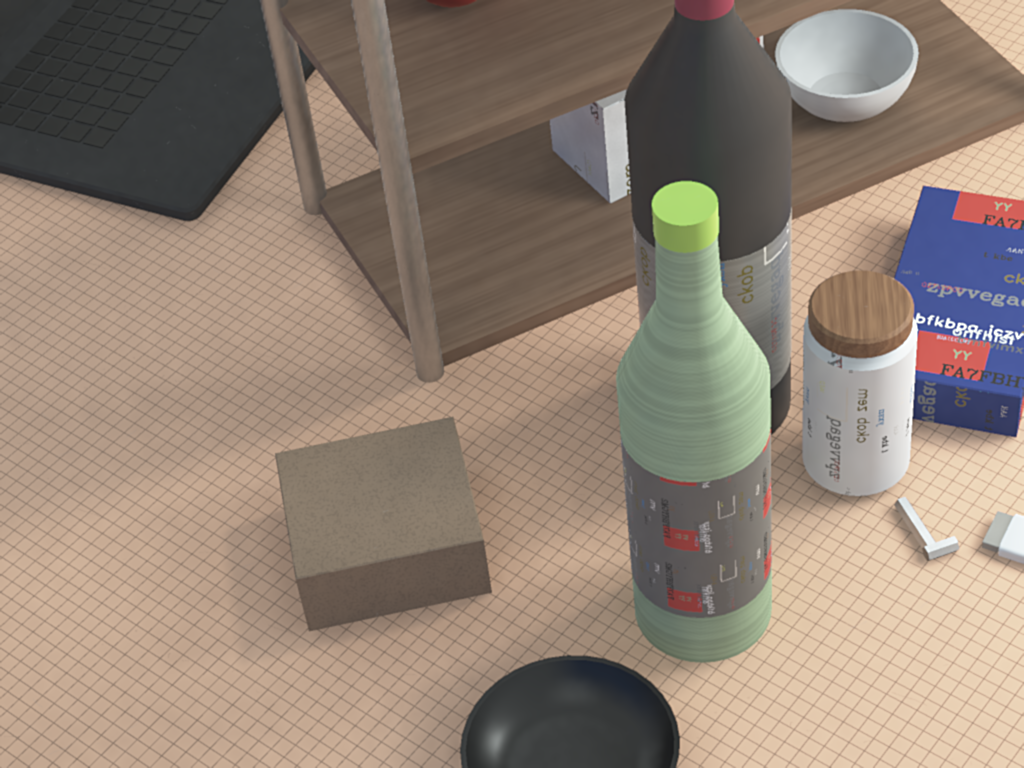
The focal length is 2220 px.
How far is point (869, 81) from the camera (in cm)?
150.6
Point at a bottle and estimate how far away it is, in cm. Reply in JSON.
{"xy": [696, 448], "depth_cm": 107.9}
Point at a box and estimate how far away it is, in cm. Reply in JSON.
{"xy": [382, 524], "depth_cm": 123.0}
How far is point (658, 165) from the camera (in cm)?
116.0
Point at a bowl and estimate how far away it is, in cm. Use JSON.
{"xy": [847, 63], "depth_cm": 151.5}
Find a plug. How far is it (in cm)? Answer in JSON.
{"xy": [1006, 536], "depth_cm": 123.6}
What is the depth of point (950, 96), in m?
1.49
